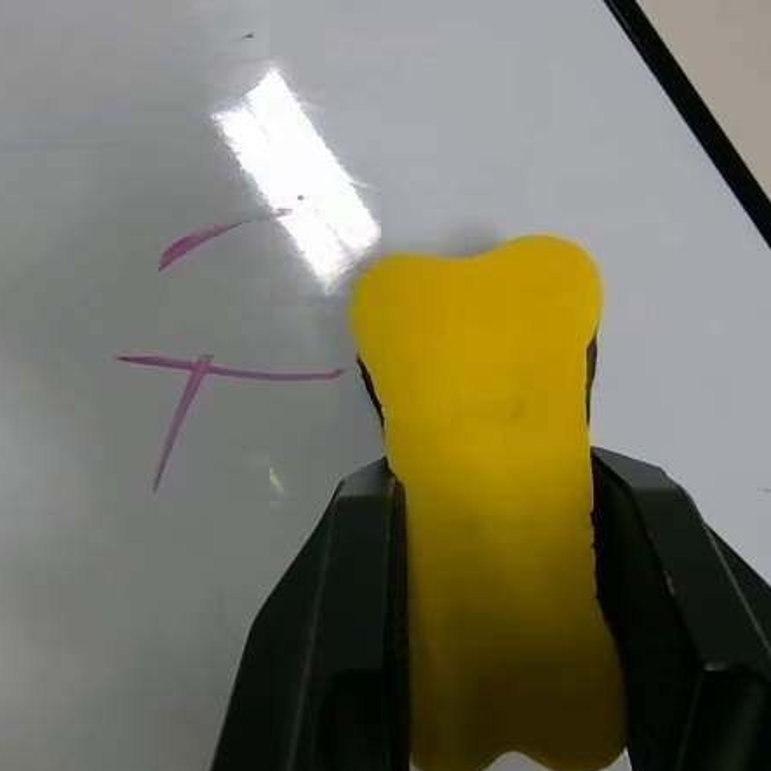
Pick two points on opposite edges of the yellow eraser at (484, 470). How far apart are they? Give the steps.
Physical span ≈ 6.3 cm
Endpoints: (473, 256), (500, 756)
Span in pixels = √((500 − 473)² + (756 − 256)²) = 501 px
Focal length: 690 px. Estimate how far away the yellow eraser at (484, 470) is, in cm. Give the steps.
Depth = focal length × physical span ÷ span in pixels = 690 × 6.3 ÷ 501 = 8.7 cm
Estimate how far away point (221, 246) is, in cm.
12.2
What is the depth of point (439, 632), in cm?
8.0
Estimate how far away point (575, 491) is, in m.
0.083
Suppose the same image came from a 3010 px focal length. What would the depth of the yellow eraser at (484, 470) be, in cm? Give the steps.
Depth = focal length × physical span ÷ span in pixels = 3010 × 6.3 ÷ 501 = 37.9 cm
